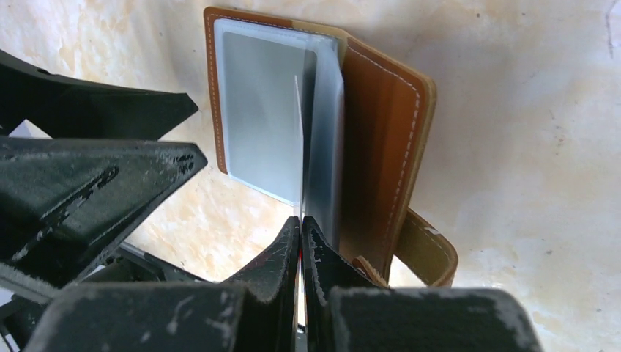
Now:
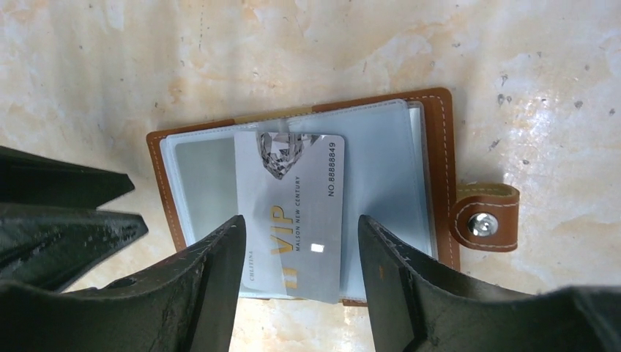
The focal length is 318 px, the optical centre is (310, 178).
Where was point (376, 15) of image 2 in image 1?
out of view
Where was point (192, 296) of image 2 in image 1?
on the gripper
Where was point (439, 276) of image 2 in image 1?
on the gripper
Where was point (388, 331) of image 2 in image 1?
on the gripper
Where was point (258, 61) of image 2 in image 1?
out of view
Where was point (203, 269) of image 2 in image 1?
on the gripper
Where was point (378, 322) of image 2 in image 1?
on the gripper
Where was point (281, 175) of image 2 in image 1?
moved
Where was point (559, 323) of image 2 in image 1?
on the gripper
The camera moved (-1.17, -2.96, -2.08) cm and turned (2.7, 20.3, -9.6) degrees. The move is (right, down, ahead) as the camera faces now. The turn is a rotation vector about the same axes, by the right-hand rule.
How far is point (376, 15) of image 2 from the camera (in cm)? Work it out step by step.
In image 1: out of view, so can't triangulate
Depth ~ 12.9 cm
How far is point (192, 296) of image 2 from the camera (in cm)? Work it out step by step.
In image 1: it moves with the camera, so can't triangulate
Depth ~ 7.8 cm
